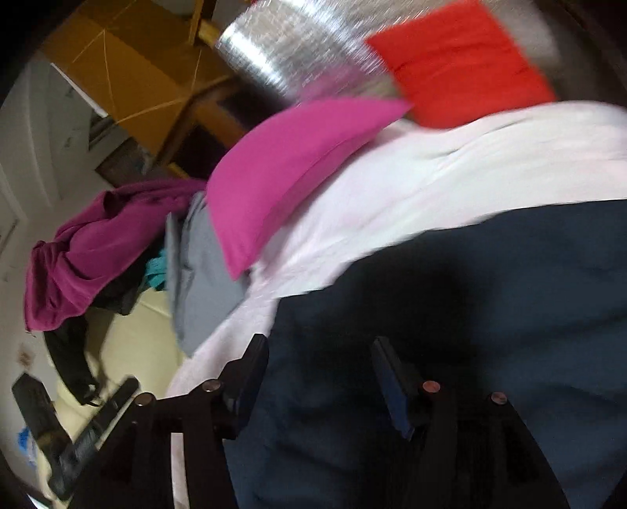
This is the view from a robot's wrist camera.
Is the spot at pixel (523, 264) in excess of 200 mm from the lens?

Nope

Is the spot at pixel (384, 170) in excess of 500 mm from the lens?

Nope

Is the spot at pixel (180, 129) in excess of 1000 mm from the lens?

Nope

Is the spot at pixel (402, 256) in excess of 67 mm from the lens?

Yep

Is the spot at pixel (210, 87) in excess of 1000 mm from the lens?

Nope

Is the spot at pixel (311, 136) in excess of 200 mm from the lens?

Yep

